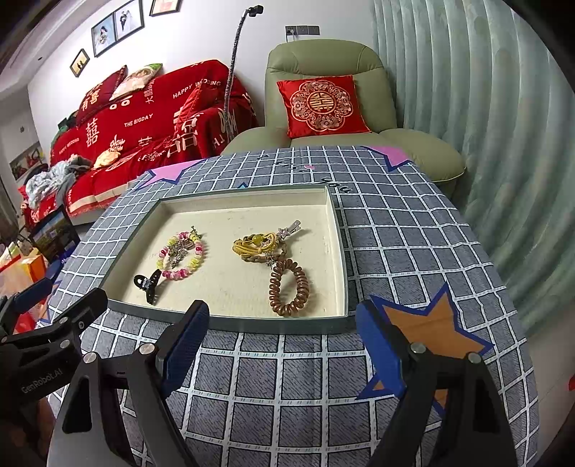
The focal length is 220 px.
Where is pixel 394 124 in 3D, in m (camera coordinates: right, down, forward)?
(0.651, -0.703, 1.020)

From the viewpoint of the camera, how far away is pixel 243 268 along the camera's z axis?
9.97 inches

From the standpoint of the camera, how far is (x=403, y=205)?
323 mm

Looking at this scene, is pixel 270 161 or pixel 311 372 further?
pixel 270 161

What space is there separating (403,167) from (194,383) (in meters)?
0.527

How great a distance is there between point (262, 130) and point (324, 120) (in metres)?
0.296

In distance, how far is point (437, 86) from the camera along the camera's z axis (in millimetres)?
630

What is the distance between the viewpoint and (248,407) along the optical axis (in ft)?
0.478

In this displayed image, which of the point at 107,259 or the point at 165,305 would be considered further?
the point at 107,259

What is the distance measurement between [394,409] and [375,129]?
122.9 centimetres

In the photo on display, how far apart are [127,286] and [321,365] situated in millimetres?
263

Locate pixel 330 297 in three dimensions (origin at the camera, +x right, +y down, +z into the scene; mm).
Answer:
(50, 53, 217)

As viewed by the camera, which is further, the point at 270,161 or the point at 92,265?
the point at 270,161

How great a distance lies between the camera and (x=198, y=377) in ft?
0.546

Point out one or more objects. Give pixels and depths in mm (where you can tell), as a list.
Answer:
- shallow grey-rimmed tray (337, 251): 233 mm
- silver clip (293, 227): 279 mm
- brown spiral hair tie (289, 287)
- table (413, 251): 249 mm

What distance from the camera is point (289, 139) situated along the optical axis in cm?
95.1

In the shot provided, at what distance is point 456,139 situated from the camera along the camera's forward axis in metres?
0.665

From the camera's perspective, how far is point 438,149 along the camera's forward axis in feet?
2.112
